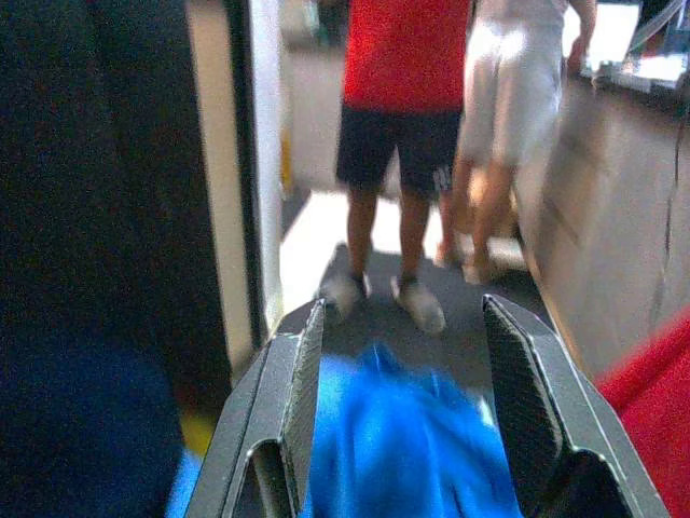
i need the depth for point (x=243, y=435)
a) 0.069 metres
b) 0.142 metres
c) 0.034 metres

a) 0.069 metres

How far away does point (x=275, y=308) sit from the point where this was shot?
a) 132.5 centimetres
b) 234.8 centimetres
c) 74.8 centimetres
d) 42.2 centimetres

a) 132.5 centimetres

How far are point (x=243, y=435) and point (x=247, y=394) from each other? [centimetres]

0.8 centimetres

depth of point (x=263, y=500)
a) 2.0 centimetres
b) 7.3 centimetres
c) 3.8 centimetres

b) 7.3 centimetres

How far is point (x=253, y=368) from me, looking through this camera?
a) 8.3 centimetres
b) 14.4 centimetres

a) 8.3 centimetres

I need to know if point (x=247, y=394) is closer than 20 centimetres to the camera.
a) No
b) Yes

b) Yes

